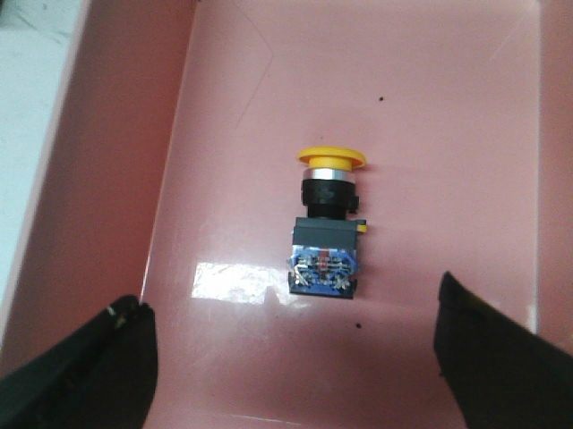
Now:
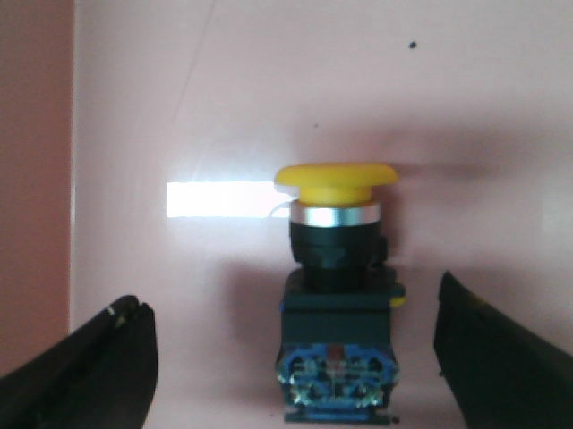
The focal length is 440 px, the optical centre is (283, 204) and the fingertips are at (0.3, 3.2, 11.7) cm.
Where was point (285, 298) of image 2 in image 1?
[296, 222]
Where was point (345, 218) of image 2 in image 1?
[335, 175]
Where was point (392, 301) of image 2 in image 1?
[358, 227]
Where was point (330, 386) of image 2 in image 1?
[319, 273]
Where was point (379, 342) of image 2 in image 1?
[349, 249]
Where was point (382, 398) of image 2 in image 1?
[349, 286]
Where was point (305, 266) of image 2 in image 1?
[309, 205]
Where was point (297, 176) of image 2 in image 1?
[309, 151]
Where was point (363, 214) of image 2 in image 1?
[346, 176]
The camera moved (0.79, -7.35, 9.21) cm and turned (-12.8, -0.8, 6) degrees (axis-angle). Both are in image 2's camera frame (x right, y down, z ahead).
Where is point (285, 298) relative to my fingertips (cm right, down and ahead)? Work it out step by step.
Same point in image 1: (296, 222)
Lens distortion: small
Without the rotation = (296, 222) rotated by (12.8, 0.8, -6) degrees = (299, 121)
Disparity in y = 121 − 298 = -177 px
Pixels from centre = 121 − 204 = -83 px
Depth = (focal length × move down − pixels from centre × move ahead) ÷ disparity = (440 × (-7.35) − (-83) × 9.21) ÷ (-177) = (-3234 − (-764.43)) ÷ (-177) = -2469.57 ÷ (-177) = 14.0 cm
Right of the camera = (x − centre x) × depth ÷ focal length = (285 − 283) × 14.0 ÷ 440 = 0.1 cm
Down from the camera = (y − centre y) × depth ÷ focal length = (298 − 204) × 14.0 ÷ 440 = 3.0 cm
From the fingertips = (right, down, depth) − fingertips = (0.1, 3.0, 14.0) − (0.3, 3.2, 11.7) = (-0.2, -0.2, 2.3) cm
Between the fingers? no
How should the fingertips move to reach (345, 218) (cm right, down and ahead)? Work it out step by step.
Same point in image 1: (335, 175)
Lens distortion: small
Without the rotation = (335, 175) rotated by (12.8, 0.8, -6) degrees = (335, 67)
Disparity in y = 67 − 218 = -151 px
Pixels from centre = 67 − 204 = -137 px
Depth = (focal length × move down − pixels from centre × move ahead) ÷ disparity = (440 × (-7.35) − (-137) × 9.21) ÷ (-151) = (-3234 − (-1261.77)) ÷ (-151) = -1972.23 ÷ (-151) = 13.1 cm
Right of the camera = (x − centre x) × depth ÷ focal length = (345 − 283) × 13.1 ÷ 440 = 1.8 cm
Down from the camera = (y − centre y) × depth ÷ focal length = (218 − 204) × 13.1 ÷ 440 = 0.4 cm
From the fingertips = (right, down, depth) − fingertips = (1.8, 0.4, 13.1) − (0.3, 3.2, 11.7) = (1.5, -2.8, 1.4) cm
Between the fingers? no
